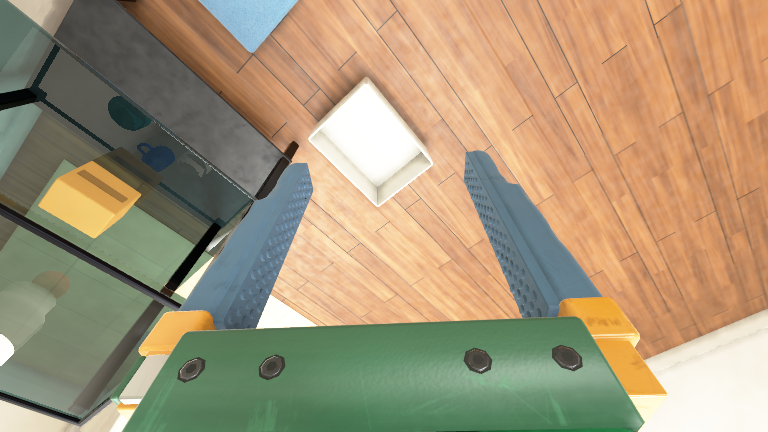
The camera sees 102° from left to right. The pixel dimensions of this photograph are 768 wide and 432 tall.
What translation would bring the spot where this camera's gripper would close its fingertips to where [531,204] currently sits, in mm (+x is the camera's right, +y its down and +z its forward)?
(52, 19, -53)

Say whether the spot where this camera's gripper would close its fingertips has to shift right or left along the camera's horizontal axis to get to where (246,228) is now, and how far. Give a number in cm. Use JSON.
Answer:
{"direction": "left", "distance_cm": 5.1}

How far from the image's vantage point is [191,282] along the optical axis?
1.576 meters

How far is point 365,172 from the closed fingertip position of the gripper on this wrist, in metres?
1.149

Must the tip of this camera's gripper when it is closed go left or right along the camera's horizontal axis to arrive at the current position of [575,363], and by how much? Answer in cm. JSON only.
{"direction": "right", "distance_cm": 3.1}

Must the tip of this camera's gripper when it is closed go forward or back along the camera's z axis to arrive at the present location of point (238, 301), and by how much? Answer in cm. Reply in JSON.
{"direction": "back", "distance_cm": 7.8}

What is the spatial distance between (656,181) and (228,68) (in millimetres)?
1790

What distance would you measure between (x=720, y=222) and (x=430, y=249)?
1393 millimetres

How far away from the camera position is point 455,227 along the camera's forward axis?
1.470m

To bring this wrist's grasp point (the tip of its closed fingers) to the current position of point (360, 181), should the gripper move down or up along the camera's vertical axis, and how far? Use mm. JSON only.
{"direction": "up", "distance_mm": 110}

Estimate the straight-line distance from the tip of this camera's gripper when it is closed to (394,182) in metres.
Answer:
1.090

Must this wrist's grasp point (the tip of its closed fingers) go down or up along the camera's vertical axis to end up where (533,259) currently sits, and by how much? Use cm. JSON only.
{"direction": "down", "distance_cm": 3.6}

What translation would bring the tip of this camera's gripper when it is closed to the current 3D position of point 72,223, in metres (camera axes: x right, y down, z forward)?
(-0.699, 0.040, 0.540)

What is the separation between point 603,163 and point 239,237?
1.575 m

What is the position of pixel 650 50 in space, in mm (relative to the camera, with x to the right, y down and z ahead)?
(935, -580, 1107)

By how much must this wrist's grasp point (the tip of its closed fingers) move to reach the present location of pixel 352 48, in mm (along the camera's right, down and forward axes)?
(-108, -544, 903)

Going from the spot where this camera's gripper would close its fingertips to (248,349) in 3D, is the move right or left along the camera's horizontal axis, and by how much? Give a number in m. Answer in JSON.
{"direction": "left", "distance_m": 0.028}

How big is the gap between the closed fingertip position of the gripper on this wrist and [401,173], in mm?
1108

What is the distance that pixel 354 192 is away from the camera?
1355 mm

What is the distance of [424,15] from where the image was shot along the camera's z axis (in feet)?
3.371
